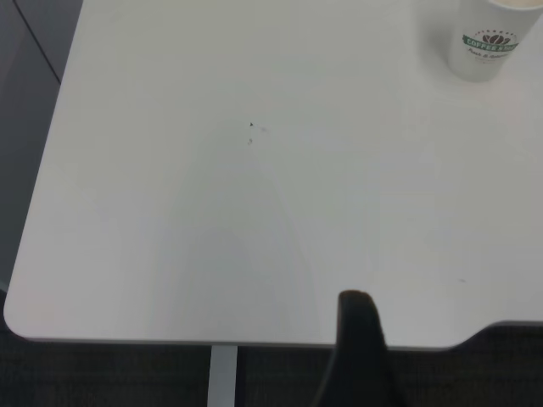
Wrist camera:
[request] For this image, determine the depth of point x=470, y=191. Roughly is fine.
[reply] That's 53 cm.
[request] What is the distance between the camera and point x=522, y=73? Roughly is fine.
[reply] 60 cm, roughly.
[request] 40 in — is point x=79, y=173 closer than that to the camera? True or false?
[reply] True.
